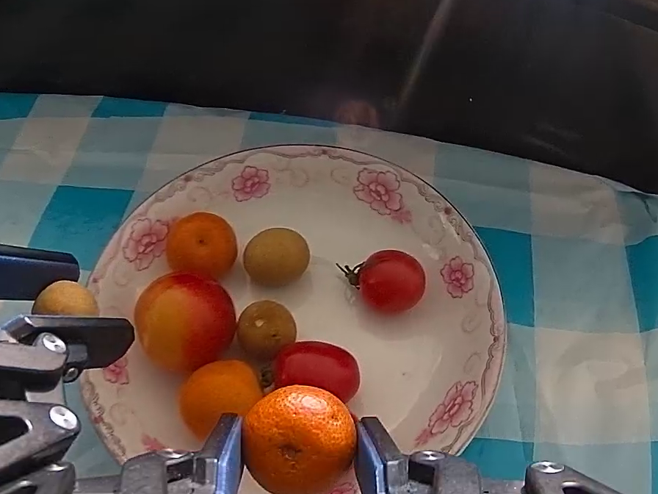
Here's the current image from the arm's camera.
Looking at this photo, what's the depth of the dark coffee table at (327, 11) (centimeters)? Around 23.5 centimeters.
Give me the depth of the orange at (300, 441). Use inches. It's about 4.9 inches away.
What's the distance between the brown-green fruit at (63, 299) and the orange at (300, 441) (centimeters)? Just about 8.7 centimeters.
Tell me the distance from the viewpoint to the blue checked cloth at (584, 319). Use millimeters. Roughly 229 millimeters.
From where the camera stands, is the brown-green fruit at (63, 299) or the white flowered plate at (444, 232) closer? The brown-green fruit, it seems.
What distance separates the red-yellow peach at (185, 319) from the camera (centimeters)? I'd estimate 20.3 centimeters.
